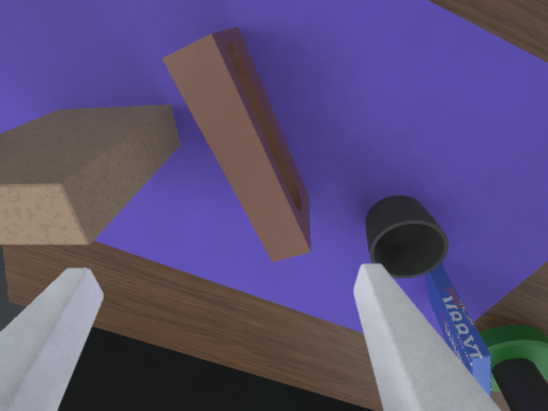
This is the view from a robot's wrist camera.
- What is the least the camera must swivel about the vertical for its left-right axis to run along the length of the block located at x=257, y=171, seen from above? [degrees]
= 67
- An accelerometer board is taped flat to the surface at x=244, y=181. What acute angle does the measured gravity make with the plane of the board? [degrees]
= 90
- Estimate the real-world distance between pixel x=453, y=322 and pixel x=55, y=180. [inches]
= 10.2
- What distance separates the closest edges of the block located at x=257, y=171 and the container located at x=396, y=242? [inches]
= 1.9
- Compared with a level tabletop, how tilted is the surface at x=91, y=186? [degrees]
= 90
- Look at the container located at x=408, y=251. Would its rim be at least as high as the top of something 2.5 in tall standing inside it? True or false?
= false
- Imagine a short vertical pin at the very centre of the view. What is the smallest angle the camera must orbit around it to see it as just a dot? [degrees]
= 32
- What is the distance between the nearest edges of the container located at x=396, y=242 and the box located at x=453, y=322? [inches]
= 0.9
